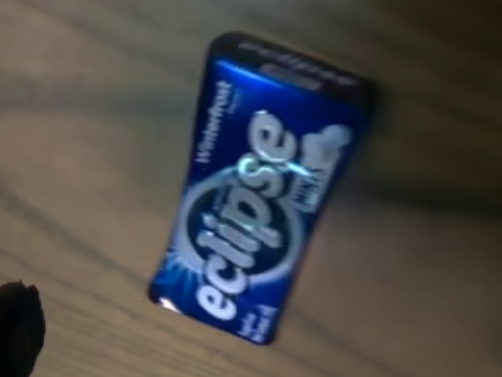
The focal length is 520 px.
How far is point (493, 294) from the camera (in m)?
0.145
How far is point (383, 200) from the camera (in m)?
0.140
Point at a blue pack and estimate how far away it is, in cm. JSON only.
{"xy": [283, 117], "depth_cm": 11.3}
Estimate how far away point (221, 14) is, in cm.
13.0
